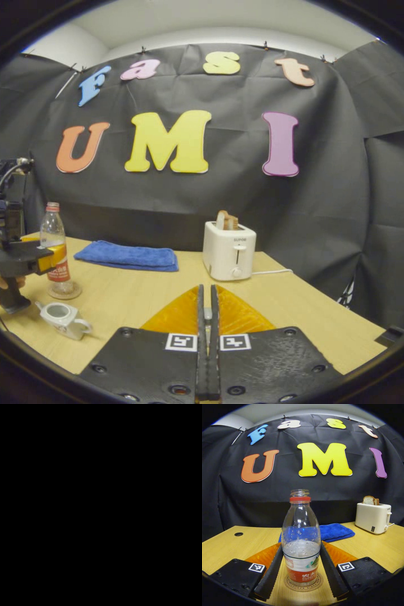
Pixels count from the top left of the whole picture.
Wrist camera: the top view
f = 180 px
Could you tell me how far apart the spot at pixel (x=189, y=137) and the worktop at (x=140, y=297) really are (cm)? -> 64.6 centimetres
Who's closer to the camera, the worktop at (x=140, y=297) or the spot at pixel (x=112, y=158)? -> the worktop at (x=140, y=297)
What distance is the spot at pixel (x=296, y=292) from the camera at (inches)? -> 14.1 inches
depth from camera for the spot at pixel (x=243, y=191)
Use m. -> 0.660 metres
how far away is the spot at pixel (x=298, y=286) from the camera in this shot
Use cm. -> 39.0 centimetres
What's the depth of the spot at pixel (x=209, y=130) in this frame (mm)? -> 673 millimetres
